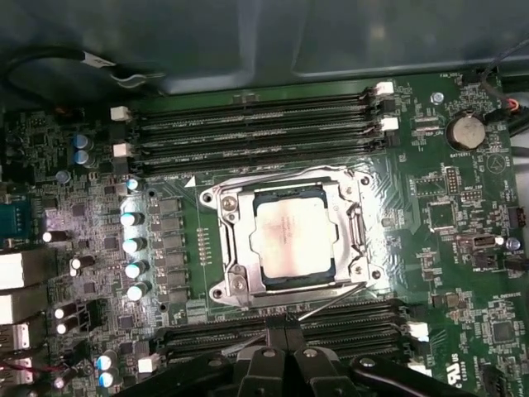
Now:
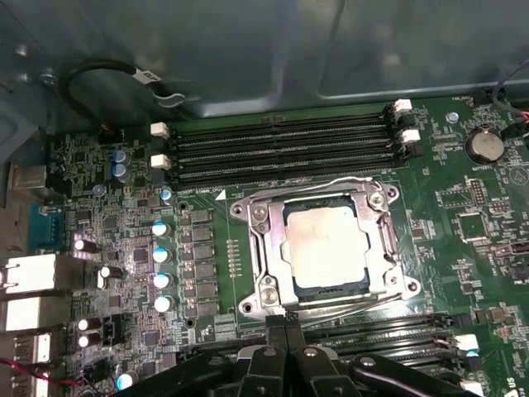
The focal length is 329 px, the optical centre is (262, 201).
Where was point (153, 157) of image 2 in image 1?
[115, 146]
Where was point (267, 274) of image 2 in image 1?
[236, 263]
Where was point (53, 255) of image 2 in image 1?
[19, 255]
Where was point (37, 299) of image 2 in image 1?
[9, 297]
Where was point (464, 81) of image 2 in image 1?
[454, 57]
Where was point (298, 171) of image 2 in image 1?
[271, 157]
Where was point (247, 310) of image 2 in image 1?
[217, 296]
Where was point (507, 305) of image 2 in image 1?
[463, 291]
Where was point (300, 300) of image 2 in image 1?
[267, 288]
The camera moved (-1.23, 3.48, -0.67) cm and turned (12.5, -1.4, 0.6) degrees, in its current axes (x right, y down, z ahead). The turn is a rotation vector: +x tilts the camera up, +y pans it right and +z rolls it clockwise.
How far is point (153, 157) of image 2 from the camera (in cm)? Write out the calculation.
Match in image 1: (115, 146)
Lens distortion: small
Without the rotation = (115, 146) rotated by (-12.5, 1.4, -0.6) degrees = (126, 220)
Shift in y = 220 - 157 = 63 px
Pixels from centre = 220 - 201 = 19 px
Depth = (focal length * move down - pixels from centre * move ahead) / shift = (329 * 3.48 - 19 * (-0.67)) / 63 = (1144.92 - (-12.73)) / 63 = 1157.65 / 63 = 18.4 cm
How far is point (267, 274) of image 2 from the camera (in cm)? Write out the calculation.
Match in image 1: (236, 263)
Lens distortion: small
Without the rotation = (236, 263) rotated by (-12.5, 1.4, -0.6) degrees = (244, 342)
Shift in y = 342 - 274 = 68 px
Pixels from centre = 342 - 201 = 141 px
Depth = (focal length * move down - pixels from centre * move ahead) / shift = (329 * 3.48 - 141 * (-0.67)) / 68 = (1144.92 - (-94.47)) / 68 = 1239.39 / 68 = 18.2 cm
